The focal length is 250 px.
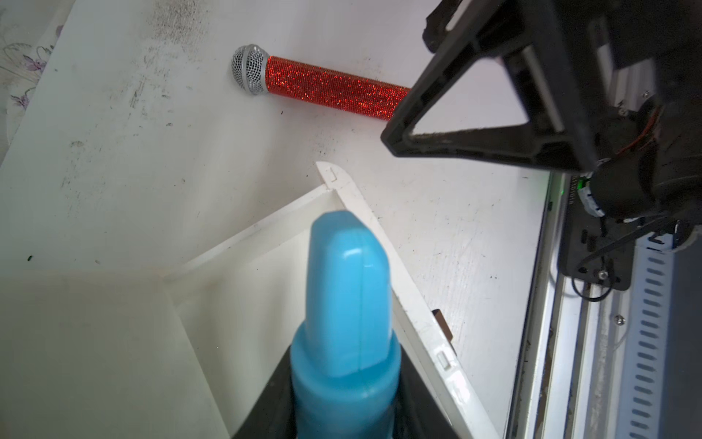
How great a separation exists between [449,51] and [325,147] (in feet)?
0.789

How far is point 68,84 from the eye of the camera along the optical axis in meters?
0.353

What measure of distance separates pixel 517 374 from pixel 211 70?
0.526m

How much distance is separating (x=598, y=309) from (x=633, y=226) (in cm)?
9.3

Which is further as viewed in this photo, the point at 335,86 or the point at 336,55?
the point at 336,55

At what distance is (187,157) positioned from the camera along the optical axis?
0.327 m

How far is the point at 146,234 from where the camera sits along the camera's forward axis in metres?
0.315

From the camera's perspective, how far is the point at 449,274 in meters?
0.290

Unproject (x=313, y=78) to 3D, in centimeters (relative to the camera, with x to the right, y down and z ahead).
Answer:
(-3.9, -15.2, 28.9)

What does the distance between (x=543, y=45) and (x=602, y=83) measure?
1.9 cm

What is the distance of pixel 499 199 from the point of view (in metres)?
0.300

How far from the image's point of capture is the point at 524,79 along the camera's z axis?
7.9 centimetres

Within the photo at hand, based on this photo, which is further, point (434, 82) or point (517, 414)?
point (517, 414)

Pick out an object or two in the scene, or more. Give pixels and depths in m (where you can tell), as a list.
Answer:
- red glitter microphone [330,85]: 0.288 m
- white drawer [351,190]: 0.167 m
- blue plastic toy [345,288]

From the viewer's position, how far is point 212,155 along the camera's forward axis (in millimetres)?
325

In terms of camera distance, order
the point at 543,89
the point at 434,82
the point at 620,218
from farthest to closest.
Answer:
the point at 620,218, the point at 434,82, the point at 543,89

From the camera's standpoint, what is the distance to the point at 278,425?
0.199ft

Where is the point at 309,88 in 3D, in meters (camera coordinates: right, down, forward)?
(-0.045, -0.143, 0.292)
